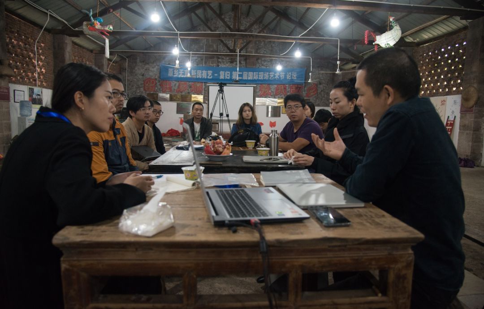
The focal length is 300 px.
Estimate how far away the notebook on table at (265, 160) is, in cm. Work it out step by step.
Opposite edges: (242, 159), (289, 160)
Actual size ~ 37.0 cm
Size in pixels = sqrt((289 - 242)**2 + (160 - 159)**2) = 47 px
Depth = focal length * actual size / size in pixels = 300 * 37.0 / 47 = 236.2 cm
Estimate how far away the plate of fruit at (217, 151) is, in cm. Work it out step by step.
Opposite edges: (203, 149), (231, 149)
Actual size ~ 23.8 cm
Size in pixels = 231 - 203 = 28 px
Depth = focal length * actual size / size in pixels = 300 * 23.8 / 28 = 255.0 cm
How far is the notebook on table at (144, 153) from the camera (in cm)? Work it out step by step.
Opposite edges: (132, 156), (160, 154)
Actual size ~ 29.1 cm
Size in pixels = sqrt((160 - 132)**2 + (156 - 154)**2) = 28 px
Depth = focal length * actual size / size in pixels = 300 * 29.1 / 28 = 311.8 cm
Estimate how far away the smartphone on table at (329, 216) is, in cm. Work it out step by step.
Opposite edges: (308, 208), (350, 223)
Actual size ~ 14.6 cm
Size in pixels = sqrt((350 - 308)**2 + (223 - 208)**2) = 45 px
Depth = focal length * actual size / size in pixels = 300 * 14.6 / 45 = 97.3 cm
